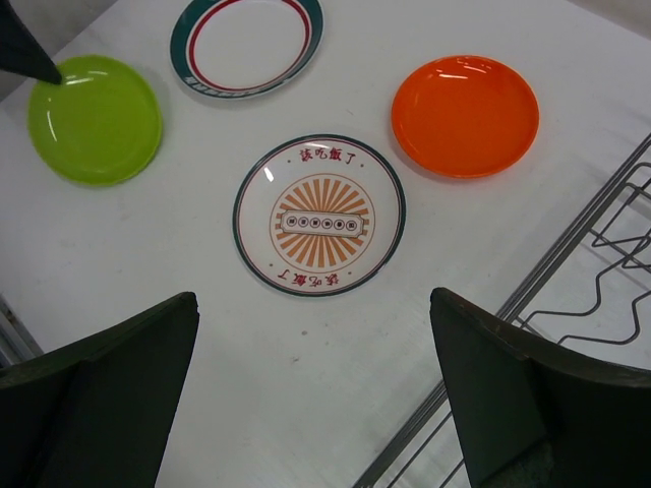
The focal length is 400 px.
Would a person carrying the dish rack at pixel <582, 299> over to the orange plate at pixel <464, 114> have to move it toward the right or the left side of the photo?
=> Left.
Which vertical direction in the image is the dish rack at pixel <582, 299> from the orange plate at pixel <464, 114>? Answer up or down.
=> Down.
